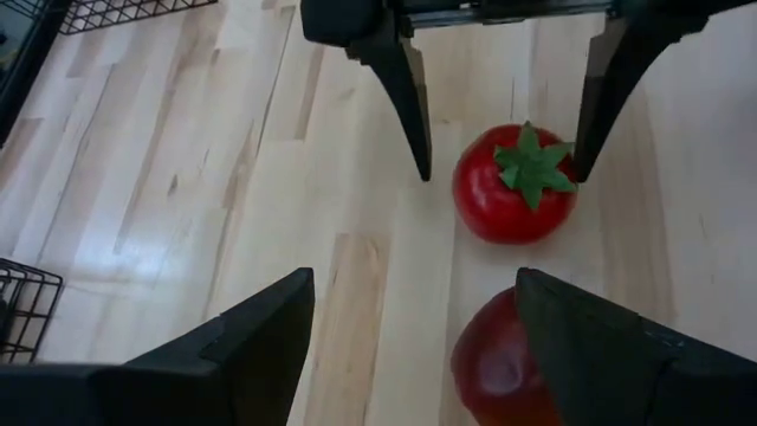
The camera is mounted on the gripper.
Ignore everything else; how wide is the tomato? Answer: ~63 millimetres.
Tell me the distance between the dark red apple at pixel x=497, y=369 and the tomato at pixel x=518, y=184. Answer: ~91 millimetres.
